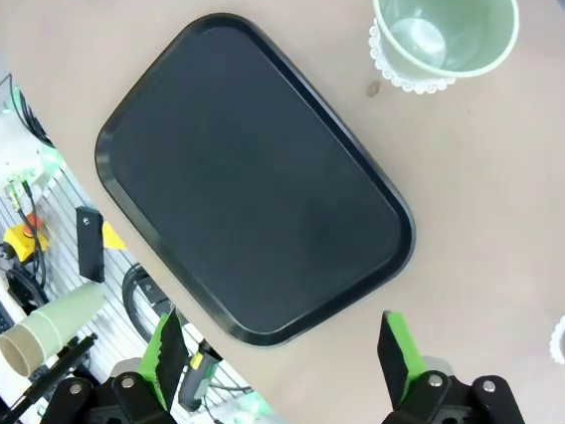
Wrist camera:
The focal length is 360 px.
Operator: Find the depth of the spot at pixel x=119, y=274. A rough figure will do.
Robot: It's roughly 26 inches from the lens.
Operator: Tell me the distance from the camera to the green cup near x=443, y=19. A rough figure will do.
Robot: 11 inches from the camera.
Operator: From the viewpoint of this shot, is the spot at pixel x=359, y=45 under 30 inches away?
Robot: yep
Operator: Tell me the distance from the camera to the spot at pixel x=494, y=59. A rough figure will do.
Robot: Depth: 7 inches.
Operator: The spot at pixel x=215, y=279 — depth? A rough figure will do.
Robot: It's roughly 17 inches from the lens.
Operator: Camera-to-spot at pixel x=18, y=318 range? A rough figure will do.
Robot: Around 28 inches.
